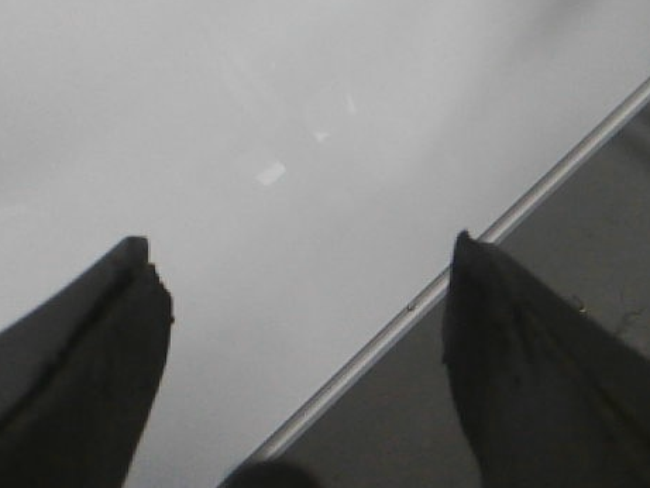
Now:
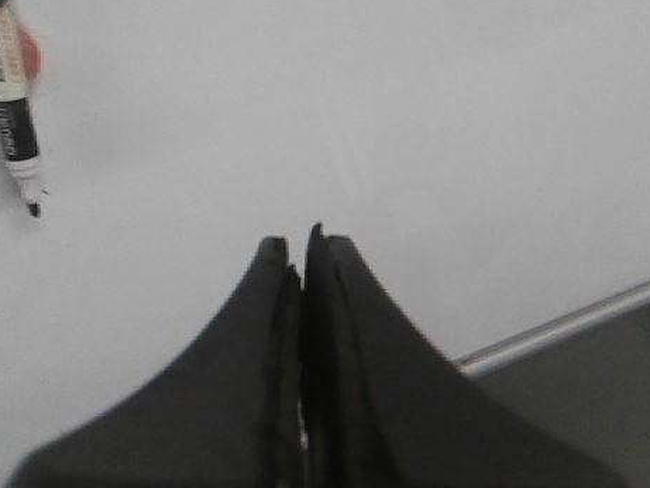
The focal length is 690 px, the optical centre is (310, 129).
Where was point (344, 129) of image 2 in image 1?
[202, 171]
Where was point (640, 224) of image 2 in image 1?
[541, 121]
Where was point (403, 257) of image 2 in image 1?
[316, 258]
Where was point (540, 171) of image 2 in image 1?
[425, 118]
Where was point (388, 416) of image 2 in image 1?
on the gripper
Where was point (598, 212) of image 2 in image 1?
[496, 129]
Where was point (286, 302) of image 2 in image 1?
on the gripper
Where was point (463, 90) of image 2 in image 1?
[315, 79]
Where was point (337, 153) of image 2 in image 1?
[205, 197]
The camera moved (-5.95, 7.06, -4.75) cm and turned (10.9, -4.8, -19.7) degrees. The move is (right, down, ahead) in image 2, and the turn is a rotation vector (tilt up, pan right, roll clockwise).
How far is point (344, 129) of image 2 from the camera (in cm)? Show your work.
In image 1: (202, 171)
Lens distortion: small
Corrected for the turn = (202, 171) rotated by (-10.9, 4.8, 19.7) degrees = (227, 272)
Disparity in y = 272 - 129 = 143 px
Pixels from centre = 272 - 129 = 143 px
Depth = (focal length · move down - pixels from centre · move ahead) / disparity = (690 · 7.06 - 143 · (-4.75)) / 143 = (4871.4 - (-679.25)) / 143 = 5550.65 / 143 = 38.8 cm
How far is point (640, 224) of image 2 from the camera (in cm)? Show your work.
In image 1: (541, 121)
Lens distortion: small
Corrected for the turn = (541, 121) rotated by (-10.9, 4.8, 19.7) degrees = (579, 347)
Disparity in y = 347 - 224 = 123 px
Pixels from centre = 347 - 129 = 218 px
Depth = (focal length · move down - pixels from centre · move ahead) / disparity = (690 · 7.06 - 218 · (-4.75)) / 123 = (4871.4 - (-1035.5)) / 123 = 5906.9 / 123 = 48.0 cm
